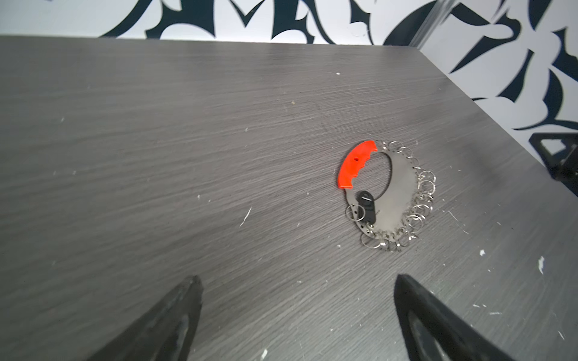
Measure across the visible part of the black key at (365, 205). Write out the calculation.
Actual size: about 4.6 cm
Edge pixels: (364, 190), (367, 224)
Size in pixels = sqrt((367 - 364)^2 + (224 - 190)^2) = 34 px
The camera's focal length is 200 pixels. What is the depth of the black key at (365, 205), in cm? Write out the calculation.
Depth = focal length * actual size / size in pixels = 200 * 4.6 / 34 = 27.1 cm
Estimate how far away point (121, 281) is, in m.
0.172
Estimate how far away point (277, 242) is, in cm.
22.4
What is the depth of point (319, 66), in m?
0.440
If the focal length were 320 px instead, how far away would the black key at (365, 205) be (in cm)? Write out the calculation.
Depth = focal length * actual size / size in pixels = 320 * 4.6 / 34 = 43.3 cm
